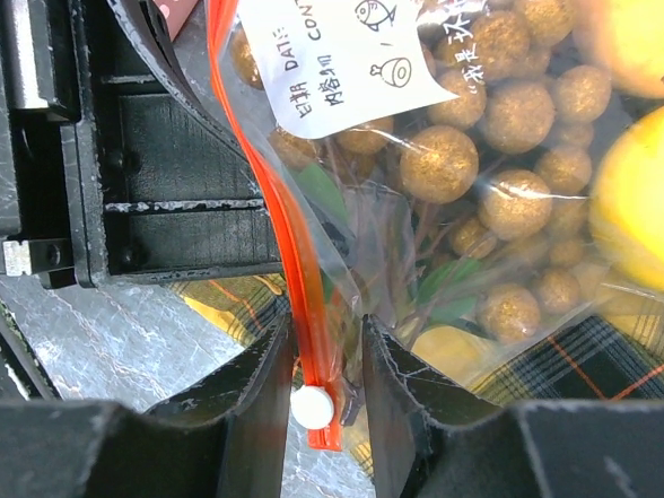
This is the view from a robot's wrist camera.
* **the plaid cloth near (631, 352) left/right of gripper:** right
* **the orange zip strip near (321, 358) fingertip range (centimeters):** 1.4
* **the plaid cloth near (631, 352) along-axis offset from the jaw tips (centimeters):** 1.8
